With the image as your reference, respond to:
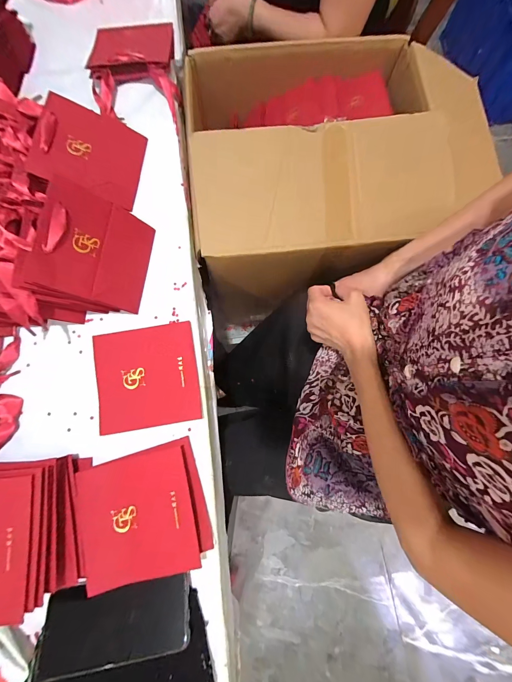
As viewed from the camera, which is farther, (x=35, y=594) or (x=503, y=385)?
(x=35, y=594)

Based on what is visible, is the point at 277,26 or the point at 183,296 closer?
the point at 183,296

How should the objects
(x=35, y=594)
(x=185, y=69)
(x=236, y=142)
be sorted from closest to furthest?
(x=35, y=594)
(x=236, y=142)
(x=185, y=69)

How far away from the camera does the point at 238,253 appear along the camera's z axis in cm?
43.8

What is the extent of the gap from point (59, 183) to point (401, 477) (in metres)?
0.514

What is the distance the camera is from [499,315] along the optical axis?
0.196 m

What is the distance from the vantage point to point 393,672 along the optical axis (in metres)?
1.006

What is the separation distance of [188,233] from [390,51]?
1.699 feet

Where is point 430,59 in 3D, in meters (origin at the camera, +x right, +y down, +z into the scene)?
(0.328, -0.529, 0.526)

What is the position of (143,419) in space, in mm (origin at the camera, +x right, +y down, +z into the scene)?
(-153, 107, 382)

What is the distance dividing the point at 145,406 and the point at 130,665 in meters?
0.271

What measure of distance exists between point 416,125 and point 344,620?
146.5 cm

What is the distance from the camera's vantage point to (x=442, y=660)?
1.021 meters

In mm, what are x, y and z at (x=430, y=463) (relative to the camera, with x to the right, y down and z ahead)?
(173, 122, 279)

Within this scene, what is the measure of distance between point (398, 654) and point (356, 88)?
5.655 ft

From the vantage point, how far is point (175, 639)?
0.305m

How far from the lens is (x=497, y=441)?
7.23 inches

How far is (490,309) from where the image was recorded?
0.663ft

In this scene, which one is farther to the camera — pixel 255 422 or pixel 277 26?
pixel 277 26

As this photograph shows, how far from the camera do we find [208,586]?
0.346 meters

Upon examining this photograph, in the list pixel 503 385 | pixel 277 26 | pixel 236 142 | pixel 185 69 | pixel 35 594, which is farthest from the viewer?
pixel 277 26

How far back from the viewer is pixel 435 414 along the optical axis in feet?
0.778

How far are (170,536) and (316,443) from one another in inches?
9.69
